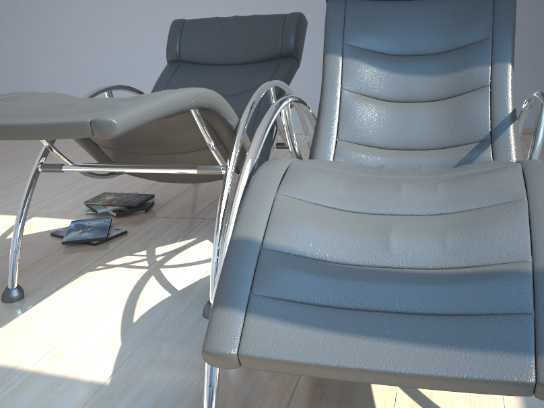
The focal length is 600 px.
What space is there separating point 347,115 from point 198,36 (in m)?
1.36

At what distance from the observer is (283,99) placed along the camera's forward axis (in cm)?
183

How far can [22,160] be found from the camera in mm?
4570

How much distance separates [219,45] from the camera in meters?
3.14

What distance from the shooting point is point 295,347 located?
3.39ft

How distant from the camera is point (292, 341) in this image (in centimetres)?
104

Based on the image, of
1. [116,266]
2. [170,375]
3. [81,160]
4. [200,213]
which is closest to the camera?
[170,375]

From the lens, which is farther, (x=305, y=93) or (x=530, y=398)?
(x=305, y=93)

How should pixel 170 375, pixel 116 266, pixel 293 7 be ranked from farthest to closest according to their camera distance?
pixel 293 7, pixel 116 266, pixel 170 375

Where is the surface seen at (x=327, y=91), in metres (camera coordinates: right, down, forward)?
(0.20, -0.41, 2.18)

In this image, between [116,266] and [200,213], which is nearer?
[116,266]

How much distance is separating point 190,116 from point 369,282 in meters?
1.14

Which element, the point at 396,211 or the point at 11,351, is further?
the point at 11,351

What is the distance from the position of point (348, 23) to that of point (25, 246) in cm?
169

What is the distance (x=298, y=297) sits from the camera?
112 cm

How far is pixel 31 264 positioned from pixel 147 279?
0.57 metres

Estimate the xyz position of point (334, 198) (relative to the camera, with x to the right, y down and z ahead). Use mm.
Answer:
(143, -13, 1355)

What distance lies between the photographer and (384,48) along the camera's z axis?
2.24 m

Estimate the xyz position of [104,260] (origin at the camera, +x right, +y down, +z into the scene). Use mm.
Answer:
(-687, 230, 2452)

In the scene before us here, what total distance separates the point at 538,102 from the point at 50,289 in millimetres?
1759

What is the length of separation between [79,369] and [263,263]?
0.78 m

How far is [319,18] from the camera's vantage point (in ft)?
15.6

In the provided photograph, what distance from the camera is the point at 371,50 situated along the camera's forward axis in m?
2.24
